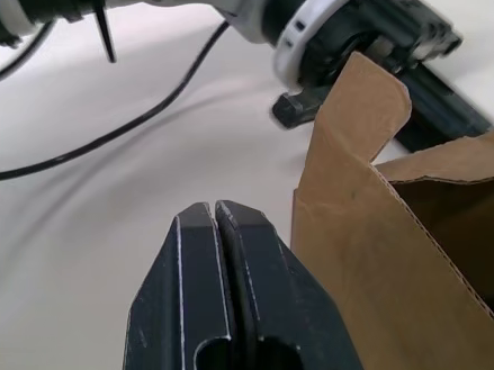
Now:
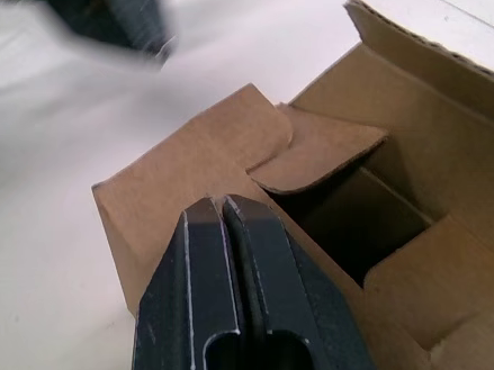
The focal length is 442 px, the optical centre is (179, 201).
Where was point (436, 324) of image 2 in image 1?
out of view
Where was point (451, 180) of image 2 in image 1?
out of view
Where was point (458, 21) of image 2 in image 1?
out of view
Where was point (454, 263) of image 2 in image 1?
out of view
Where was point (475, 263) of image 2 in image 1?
out of view
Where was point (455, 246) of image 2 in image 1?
out of view
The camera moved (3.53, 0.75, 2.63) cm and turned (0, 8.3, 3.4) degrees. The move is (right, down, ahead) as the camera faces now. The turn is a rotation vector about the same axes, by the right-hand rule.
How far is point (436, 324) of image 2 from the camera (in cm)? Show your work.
In image 1: out of view, so can't triangulate
Depth ≈ 8.8 cm
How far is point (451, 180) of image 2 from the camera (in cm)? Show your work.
In image 1: out of view, so can't triangulate
Depth ≈ 9.9 cm
